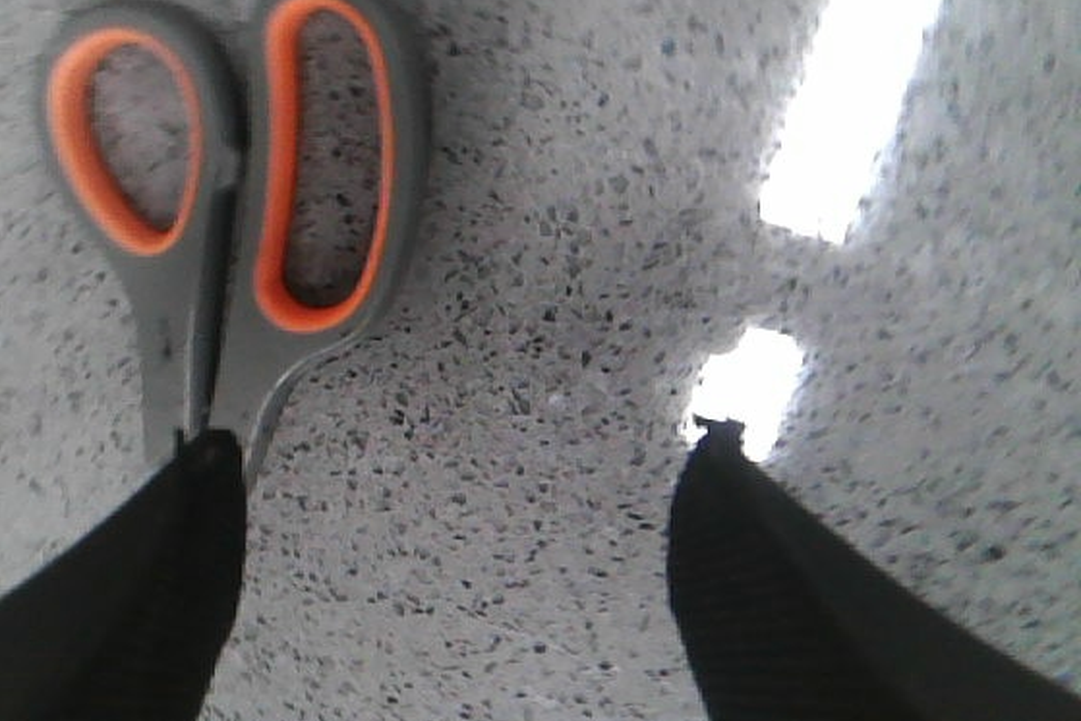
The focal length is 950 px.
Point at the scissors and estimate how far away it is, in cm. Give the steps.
Position in the image: (227, 339)
Endpoints: (107, 253), (415, 207)
Span in pixels = sqrt((415 - 107)^2 + (253 - 207)^2) = 311 px
Actual span ≈ 6.5 cm
Distance = focal length * actual span / span in pixels = 950 * 6.5 / 311 = 19.9 cm
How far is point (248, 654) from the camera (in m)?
0.215
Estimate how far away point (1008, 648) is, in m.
0.186
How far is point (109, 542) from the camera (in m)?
0.086
